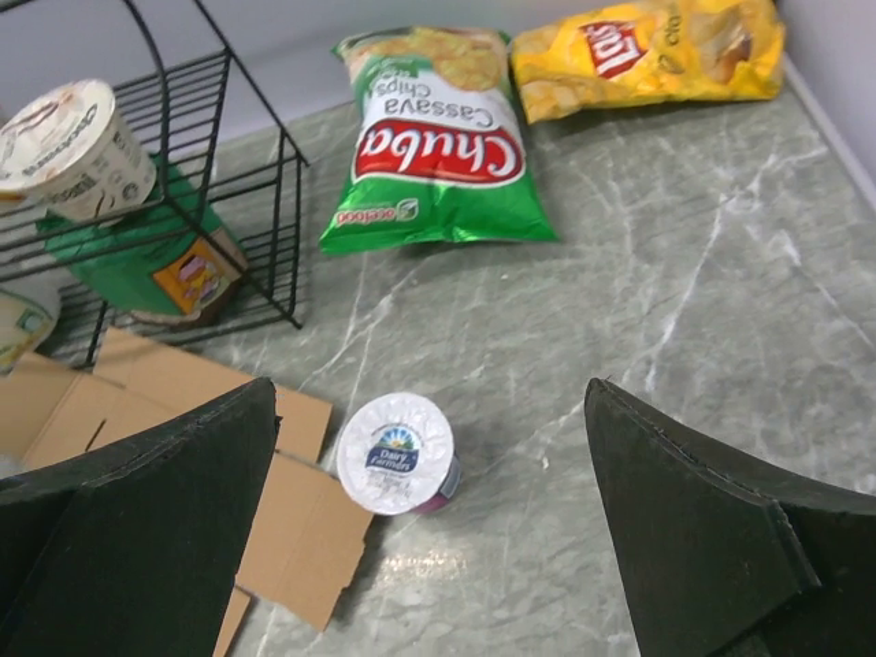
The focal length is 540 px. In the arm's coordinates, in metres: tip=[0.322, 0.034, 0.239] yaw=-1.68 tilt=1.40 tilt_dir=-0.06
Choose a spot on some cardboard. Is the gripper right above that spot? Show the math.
Cardboard: pixel (303, 555)
Spot straight below the gripper: (542, 527)
Error right in the picture ~ -0.165 m
Error up in the picture ~ -0.014 m
Picture right, in the arm's axes = (cos(yaw), sin(yaw)) = (cos(-1.68), sin(-1.68)) = (-0.109, -0.994)
Picture up, in the arm's axes = (-sin(yaw), cos(yaw)) = (0.994, -0.109)
Move = error right * picture right + error up * picture up = -0.165 * (-0.109, -0.994) + (-0.014) * (0.994, -0.109) = (0.004, 0.166) m
Target = tip + move = (0.322, 0.034) + (0.004, 0.166) = (0.326, 0.200) m
Length of the move = sqrt(0.004**2 + 0.166**2) = 0.166 m
Lined up (within 0.02 m)? 0.166 >= 0.02, so no
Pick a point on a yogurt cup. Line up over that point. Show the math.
Yogurt cup: pixel (397, 459)
Spot straight below the gripper: (542, 527)
Error right in the picture ~ -0.076 m
Error up in the picture ~ 0.031 m
Picture right, in the arm's axes = (cos(yaw), sin(yaw)) = (cos(-1.68), sin(-1.68)) = (-0.109, -0.994)
Picture up, in the arm's axes = (-sin(yaw), cos(yaw)) = (0.994, -0.109)
Move = error right * picture right + error up * picture up = -0.076 * (-0.109, -0.994) + 0.031 * (0.994, -0.109) = (0.039, 0.072) m
Target = tip + move = (0.322, 0.034) + (0.039, 0.072) = (0.361, 0.106) m
Length of the move = sqrt(0.039**2 + 0.072**2) = 0.082 m
Lined up to begin with (within 0.02 m)? 0.082 >= 0.02, so no
